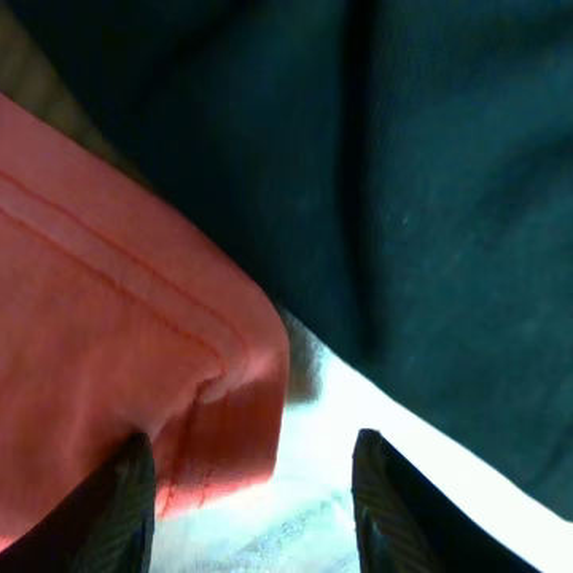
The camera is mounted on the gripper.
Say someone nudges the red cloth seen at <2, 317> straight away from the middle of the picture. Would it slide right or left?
left
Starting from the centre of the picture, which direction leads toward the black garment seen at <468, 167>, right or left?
right
